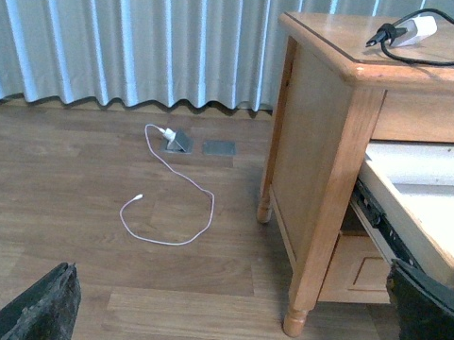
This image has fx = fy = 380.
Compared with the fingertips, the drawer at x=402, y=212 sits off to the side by 22.2 centimeters to the right.
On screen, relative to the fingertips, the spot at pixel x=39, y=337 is lower.
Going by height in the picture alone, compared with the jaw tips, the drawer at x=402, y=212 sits higher.
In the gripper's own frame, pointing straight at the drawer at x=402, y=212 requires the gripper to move down.
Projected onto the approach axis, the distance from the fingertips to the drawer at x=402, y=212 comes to 26.9 centimeters.
